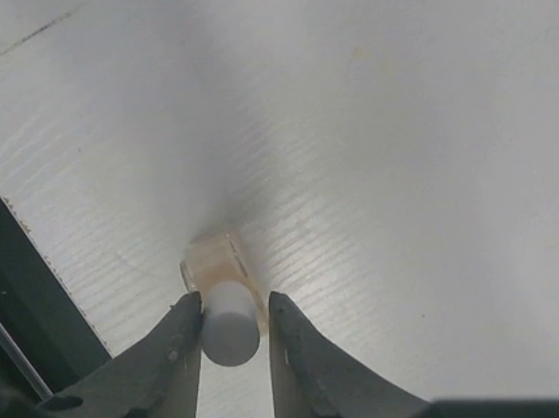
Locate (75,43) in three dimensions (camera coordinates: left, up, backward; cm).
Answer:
(7.2, 5.8, -17.9)

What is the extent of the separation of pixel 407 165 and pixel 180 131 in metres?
0.086

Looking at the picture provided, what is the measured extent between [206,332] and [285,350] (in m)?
0.036

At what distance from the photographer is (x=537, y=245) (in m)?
0.209

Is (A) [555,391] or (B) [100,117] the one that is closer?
(B) [100,117]

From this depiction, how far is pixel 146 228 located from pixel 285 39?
0.085 m

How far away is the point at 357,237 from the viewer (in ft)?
0.656

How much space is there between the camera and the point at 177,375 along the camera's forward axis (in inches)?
3.46

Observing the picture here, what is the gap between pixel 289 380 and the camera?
90 millimetres

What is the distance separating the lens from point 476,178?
203 mm

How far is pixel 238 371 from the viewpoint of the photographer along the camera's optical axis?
20.1 centimetres

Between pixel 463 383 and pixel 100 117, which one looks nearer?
pixel 100 117

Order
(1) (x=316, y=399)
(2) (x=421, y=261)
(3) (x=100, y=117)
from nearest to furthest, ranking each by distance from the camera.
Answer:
(1) (x=316, y=399) < (3) (x=100, y=117) < (2) (x=421, y=261)

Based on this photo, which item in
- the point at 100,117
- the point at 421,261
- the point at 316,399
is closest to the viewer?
the point at 316,399

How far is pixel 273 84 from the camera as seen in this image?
18.9 centimetres

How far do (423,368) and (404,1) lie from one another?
141 mm

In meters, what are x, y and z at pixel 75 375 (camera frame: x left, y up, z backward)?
(0.081, -0.066, -0.194)

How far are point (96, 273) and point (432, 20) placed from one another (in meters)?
0.155

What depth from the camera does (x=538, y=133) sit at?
20.3 cm

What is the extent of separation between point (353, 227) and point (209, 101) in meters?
0.072

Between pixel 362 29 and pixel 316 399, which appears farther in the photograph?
pixel 362 29

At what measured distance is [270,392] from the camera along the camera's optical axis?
0.203 meters

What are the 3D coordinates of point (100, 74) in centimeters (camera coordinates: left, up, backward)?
(6.4, 4.8, -18.2)
